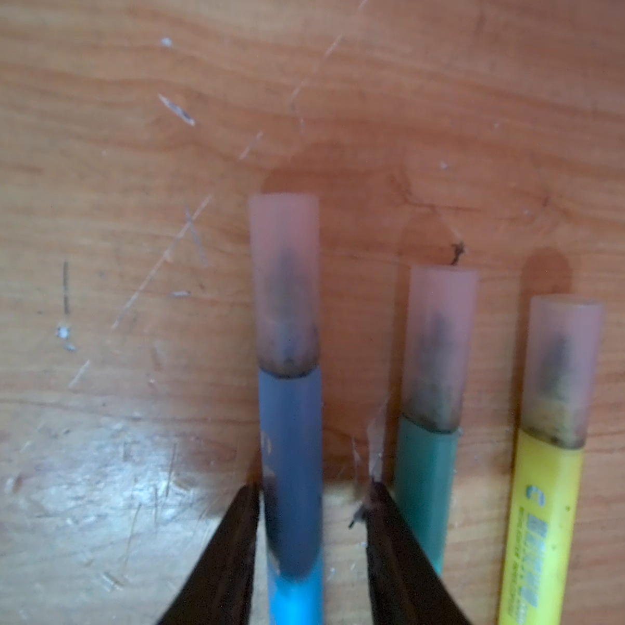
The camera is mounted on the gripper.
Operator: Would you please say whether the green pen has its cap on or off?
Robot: The green pen has its cap on.
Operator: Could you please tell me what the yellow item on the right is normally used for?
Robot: It is normally used for writing, drawing or colouring.
Operator: Left of the end effector or right of it, where's the green pen @ (424, 475)?
Robot: Right
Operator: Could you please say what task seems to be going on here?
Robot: Picking up the blue pen
